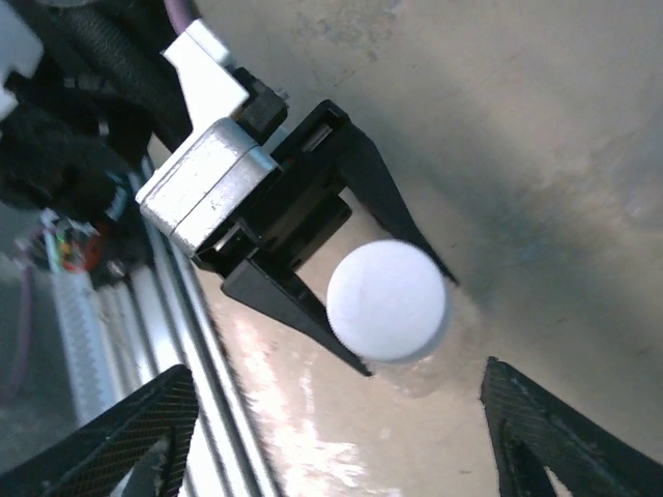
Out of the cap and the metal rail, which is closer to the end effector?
the cap
